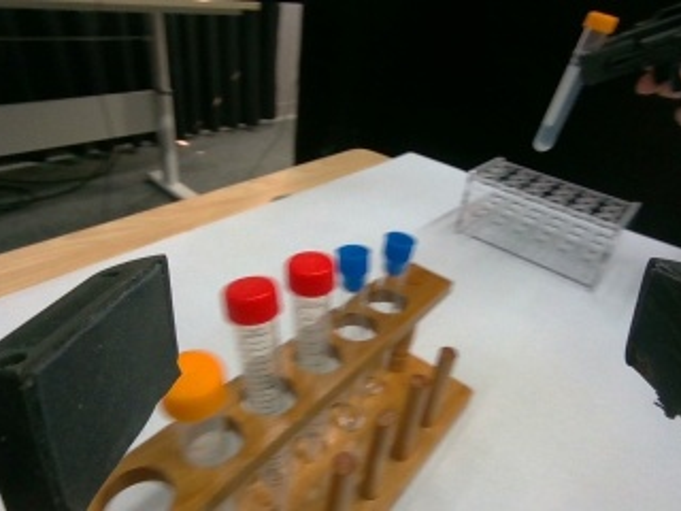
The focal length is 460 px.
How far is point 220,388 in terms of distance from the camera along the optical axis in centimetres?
16.0

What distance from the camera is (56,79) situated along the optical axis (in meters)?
1.799

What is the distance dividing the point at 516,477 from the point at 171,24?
2311mm

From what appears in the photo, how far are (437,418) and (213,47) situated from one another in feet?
7.819

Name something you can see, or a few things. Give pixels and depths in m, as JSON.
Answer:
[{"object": "wooden rack", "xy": [335, 433], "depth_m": 0.261}]

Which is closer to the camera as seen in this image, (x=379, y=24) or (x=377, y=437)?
(x=377, y=437)

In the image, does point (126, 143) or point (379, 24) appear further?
point (126, 143)

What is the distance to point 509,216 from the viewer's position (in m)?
0.510

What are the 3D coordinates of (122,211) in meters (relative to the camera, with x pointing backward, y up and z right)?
(-1.720, 0.160, -0.801)

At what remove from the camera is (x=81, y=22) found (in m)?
1.774

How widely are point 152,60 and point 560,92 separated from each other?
1.604 metres

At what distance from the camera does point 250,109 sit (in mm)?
2598

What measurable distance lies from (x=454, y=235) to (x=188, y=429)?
1.319ft

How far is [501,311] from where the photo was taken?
400 millimetres

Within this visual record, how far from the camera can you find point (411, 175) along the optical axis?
0.656 m

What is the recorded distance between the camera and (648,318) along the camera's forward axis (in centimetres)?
8.2

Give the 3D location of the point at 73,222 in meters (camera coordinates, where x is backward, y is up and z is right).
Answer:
(-1.627, 0.115, -0.926)

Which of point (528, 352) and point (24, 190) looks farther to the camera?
point (24, 190)
